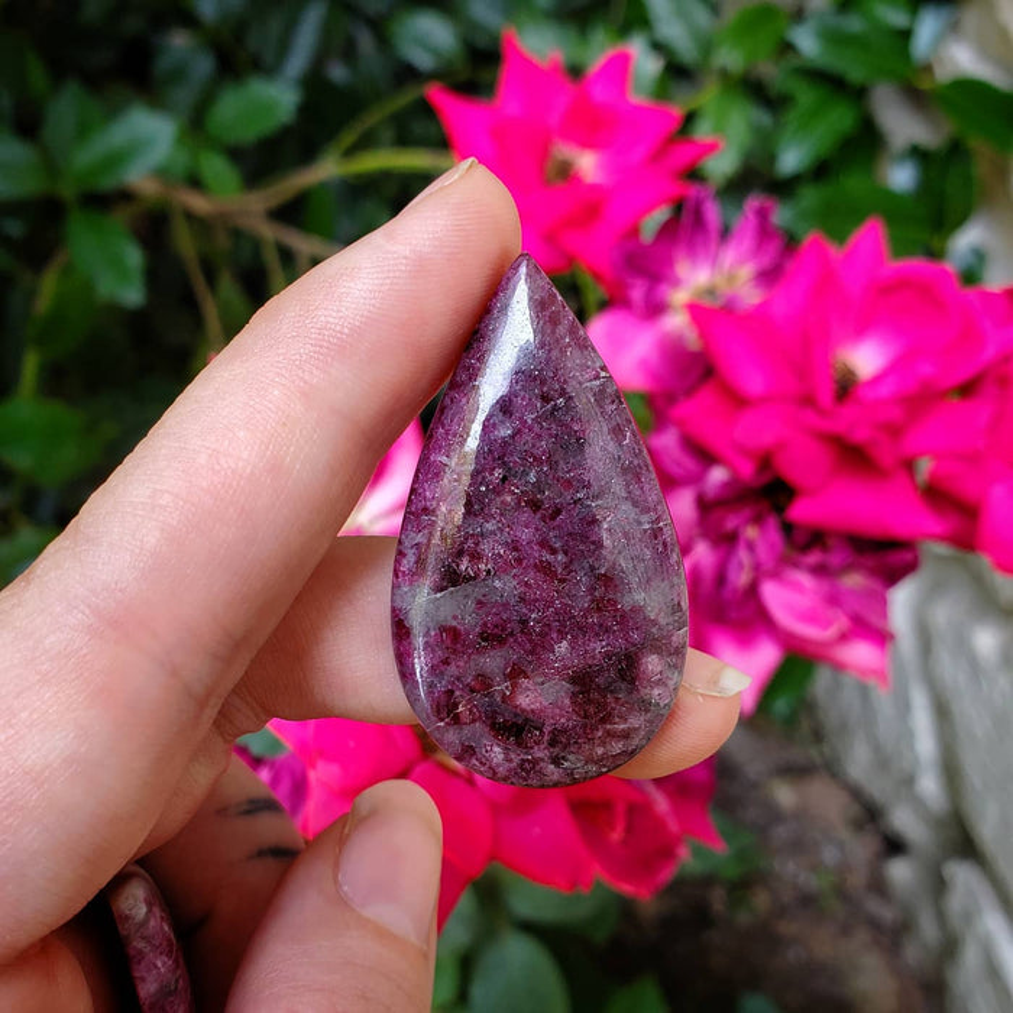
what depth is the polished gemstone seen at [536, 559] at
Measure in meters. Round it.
~0.13 m
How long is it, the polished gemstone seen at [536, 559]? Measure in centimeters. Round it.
~5 cm
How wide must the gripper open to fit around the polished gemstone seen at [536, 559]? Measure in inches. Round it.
~1 in
